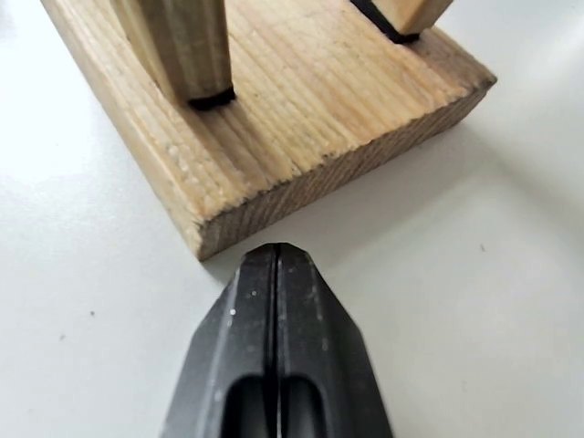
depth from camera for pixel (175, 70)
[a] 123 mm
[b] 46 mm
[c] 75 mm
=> [c]
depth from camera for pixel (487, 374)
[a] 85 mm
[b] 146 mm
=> [a]
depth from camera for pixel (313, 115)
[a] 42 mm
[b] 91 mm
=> [b]
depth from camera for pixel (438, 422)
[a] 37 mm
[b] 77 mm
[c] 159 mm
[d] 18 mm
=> [b]
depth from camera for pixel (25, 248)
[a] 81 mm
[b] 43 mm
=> [a]
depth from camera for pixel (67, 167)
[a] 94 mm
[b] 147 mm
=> [a]
